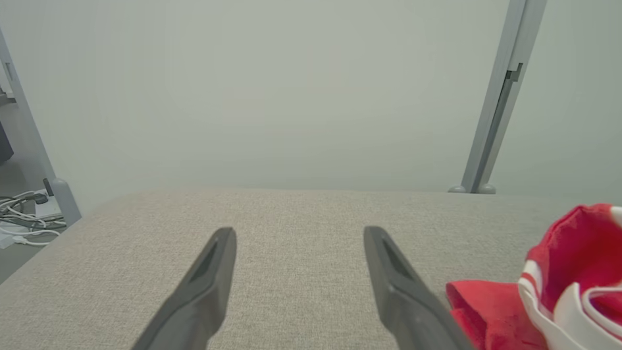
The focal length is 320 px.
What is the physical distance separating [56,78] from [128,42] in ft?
0.594

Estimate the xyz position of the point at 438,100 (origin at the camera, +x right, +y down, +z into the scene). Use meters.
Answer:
(0.260, -0.150, 0.672)

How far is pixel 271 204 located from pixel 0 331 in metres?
0.275

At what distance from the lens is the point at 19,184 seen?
136.0 cm

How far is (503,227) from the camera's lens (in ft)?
1.138

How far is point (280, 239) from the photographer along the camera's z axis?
326 mm

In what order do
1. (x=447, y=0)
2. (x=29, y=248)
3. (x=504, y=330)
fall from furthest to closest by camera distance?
(x=29, y=248)
(x=447, y=0)
(x=504, y=330)

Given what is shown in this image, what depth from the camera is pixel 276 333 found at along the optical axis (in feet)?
0.711

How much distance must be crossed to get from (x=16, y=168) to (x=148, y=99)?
1.375 meters

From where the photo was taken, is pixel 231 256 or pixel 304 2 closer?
pixel 231 256

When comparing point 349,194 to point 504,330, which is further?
point 349,194

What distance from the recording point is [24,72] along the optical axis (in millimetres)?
657

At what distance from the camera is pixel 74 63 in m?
0.652

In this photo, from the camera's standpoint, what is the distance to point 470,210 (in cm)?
38.3

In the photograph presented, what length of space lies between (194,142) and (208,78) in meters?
0.140

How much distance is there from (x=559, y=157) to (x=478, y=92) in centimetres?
25.9

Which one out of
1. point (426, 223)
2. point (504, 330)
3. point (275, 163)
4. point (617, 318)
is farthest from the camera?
point (275, 163)

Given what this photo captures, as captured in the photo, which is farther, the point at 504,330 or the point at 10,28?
the point at 10,28

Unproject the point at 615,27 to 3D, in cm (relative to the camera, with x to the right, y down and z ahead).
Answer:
(57.7, -28.0, 61.3)

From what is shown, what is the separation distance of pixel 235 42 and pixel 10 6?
435 millimetres

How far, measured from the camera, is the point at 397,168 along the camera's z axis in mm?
729

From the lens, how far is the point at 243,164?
2.402 ft

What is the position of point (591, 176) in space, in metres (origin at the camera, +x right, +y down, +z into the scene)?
(0.650, 0.003, 0.730)
